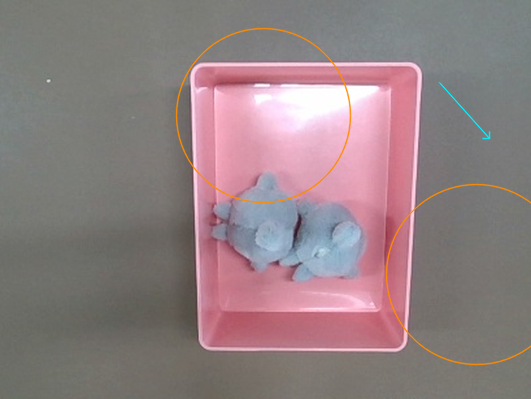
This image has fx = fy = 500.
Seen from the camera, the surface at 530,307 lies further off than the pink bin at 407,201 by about 3.5 inches.
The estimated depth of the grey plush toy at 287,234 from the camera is 23.1 inches.
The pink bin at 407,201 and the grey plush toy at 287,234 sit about 5.5 inches from each other.
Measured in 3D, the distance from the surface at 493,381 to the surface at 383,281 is 8.5 inches.
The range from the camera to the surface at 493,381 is 26.5 inches.
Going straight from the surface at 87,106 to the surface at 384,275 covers 17.2 inches.
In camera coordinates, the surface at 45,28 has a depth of 24.8 inches.
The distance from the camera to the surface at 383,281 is 25.8 inches.
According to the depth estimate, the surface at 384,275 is 25.6 inches from the camera.
